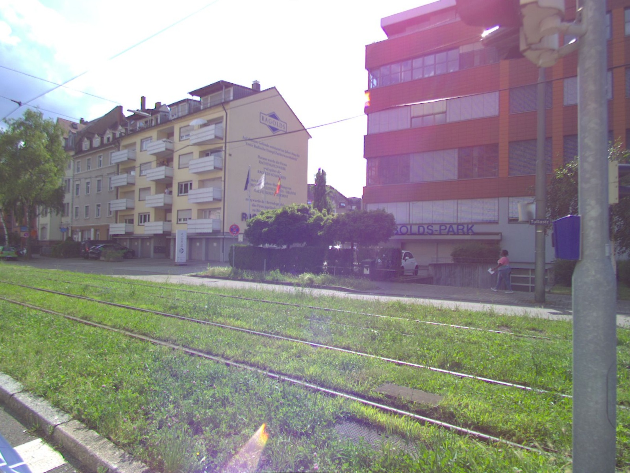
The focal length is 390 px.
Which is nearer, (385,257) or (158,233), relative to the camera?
(385,257)

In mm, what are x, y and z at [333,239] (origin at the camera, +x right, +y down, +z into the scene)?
(963, 164, 20981)

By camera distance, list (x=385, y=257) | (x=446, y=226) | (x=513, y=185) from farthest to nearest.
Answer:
(x=446, y=226) > (x=513, y=185) > (x=385, y=257)

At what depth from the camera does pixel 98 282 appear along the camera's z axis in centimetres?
1504

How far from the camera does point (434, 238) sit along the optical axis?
108 ft

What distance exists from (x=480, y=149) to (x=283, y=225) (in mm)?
19146

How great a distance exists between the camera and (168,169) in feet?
133

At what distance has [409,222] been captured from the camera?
116 ft

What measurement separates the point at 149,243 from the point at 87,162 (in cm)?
1923

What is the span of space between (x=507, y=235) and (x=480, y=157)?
654 centimetres

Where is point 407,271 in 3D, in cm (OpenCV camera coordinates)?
(484, 178, 2091)

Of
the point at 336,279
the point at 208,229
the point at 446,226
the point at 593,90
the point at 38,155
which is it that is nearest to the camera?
the point at 593,90

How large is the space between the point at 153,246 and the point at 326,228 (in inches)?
1117

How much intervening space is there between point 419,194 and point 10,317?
3193 centimetres

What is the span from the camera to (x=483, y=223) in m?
32.3

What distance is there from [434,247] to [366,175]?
8921mm

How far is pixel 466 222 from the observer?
32.9 m

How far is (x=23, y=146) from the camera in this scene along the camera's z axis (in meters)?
38.7

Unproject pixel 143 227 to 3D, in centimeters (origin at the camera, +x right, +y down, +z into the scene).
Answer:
(-1954, -96, 4390)

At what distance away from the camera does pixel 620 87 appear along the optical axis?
172cm

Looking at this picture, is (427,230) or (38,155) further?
(38,155)

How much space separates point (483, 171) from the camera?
3252cm

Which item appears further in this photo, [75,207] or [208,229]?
[75,207]
